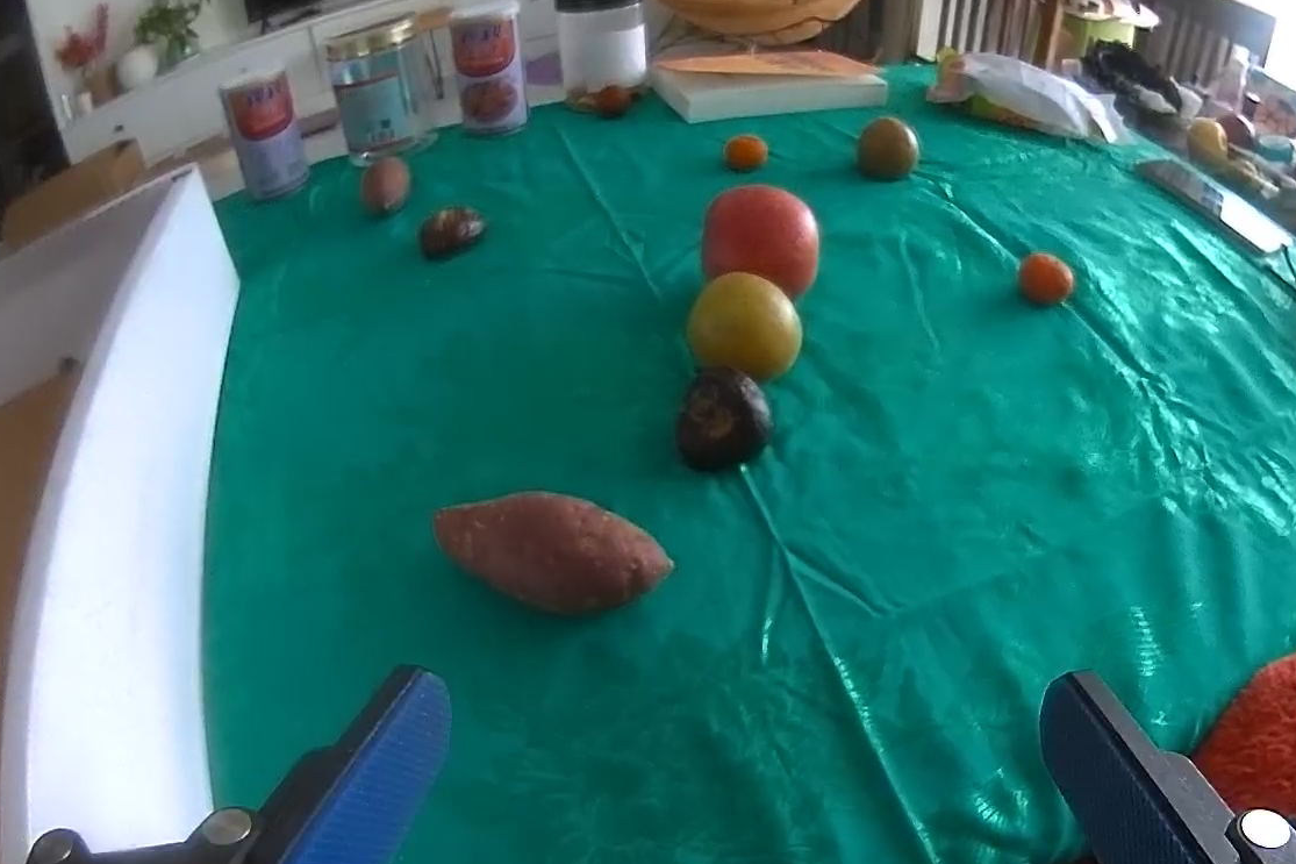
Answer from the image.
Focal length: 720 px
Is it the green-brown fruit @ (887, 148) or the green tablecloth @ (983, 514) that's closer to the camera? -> green tablecloth
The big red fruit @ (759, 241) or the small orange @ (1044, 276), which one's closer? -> big red fruit
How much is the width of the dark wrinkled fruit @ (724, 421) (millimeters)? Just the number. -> 40
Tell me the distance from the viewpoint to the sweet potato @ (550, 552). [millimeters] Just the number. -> 233
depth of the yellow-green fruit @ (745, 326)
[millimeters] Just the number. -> 311
